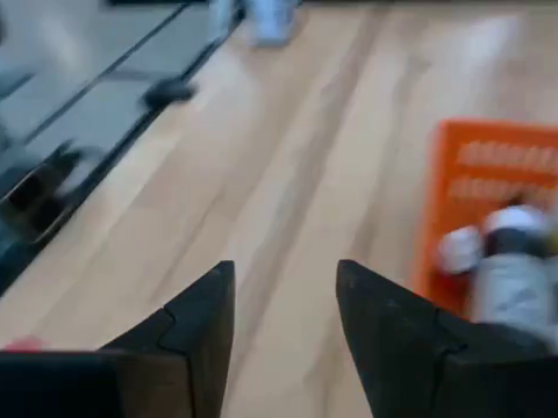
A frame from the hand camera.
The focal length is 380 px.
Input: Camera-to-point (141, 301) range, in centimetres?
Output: 23.7 centimeters
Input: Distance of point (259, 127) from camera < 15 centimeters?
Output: no
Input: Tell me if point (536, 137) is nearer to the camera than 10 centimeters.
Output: no
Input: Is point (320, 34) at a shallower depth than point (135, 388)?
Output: no
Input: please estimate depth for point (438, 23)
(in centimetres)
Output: 42.9 centimeters
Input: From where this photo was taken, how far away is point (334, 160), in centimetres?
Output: 30.3 centimeters
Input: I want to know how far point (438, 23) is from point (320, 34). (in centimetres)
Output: 12.9 centimeters
